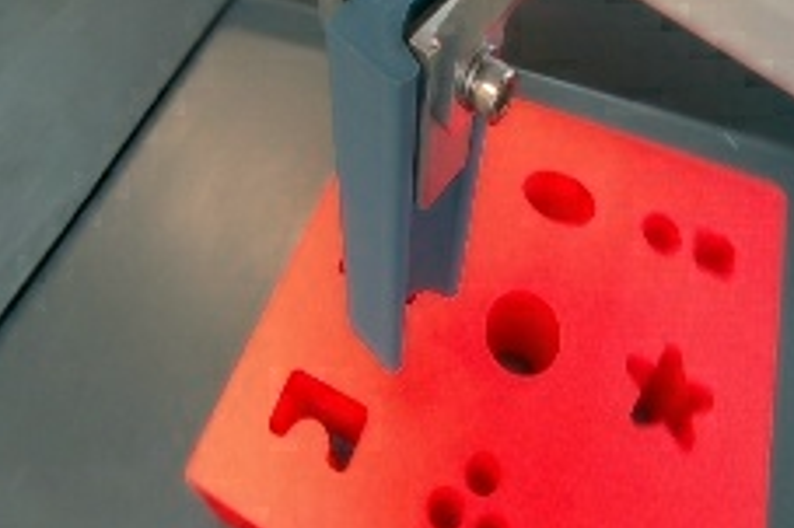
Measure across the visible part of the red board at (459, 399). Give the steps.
Physical size: about 24.2 cm
Edges: (230, 385), (771, 418)
Apparent size = sqrt((771 - 230)^2 + (418 - 385)^2) = 542 px
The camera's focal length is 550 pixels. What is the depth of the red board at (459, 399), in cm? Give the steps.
Depth = focal length * physical size / apparent size = 550 * 24.2 / 542 = 24.6 cm
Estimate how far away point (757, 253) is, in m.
0.27
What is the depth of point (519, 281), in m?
0.27
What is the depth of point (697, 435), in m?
0.23
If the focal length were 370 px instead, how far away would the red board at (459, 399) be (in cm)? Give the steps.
Depth = focal length * physical size / apparent size = 370 * 24.2 / 542 = 16.5 cm
